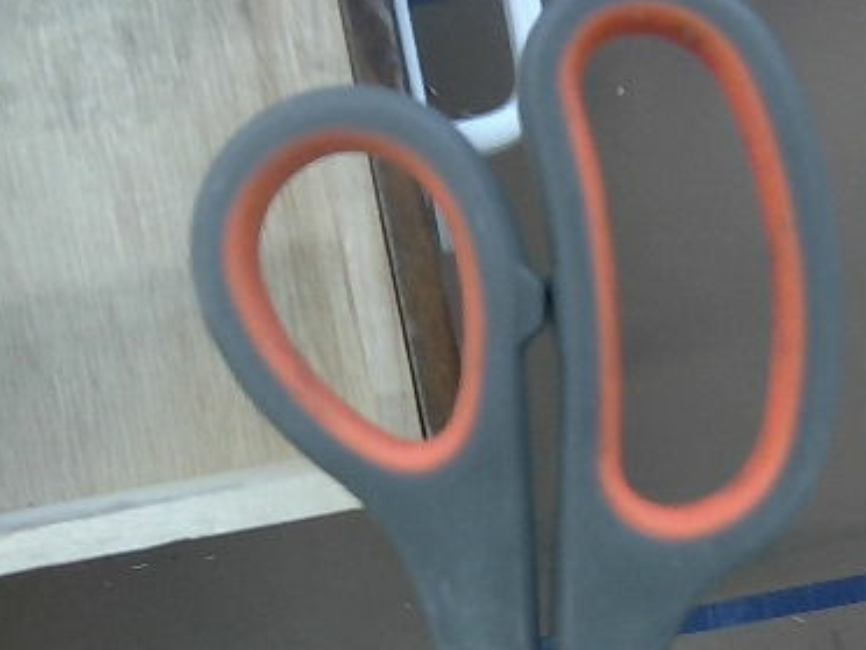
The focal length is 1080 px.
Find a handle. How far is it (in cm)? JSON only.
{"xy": [636, 557], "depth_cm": 13.4}
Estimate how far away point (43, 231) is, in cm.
28.4
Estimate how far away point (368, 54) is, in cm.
21.8
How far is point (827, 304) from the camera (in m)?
0.14
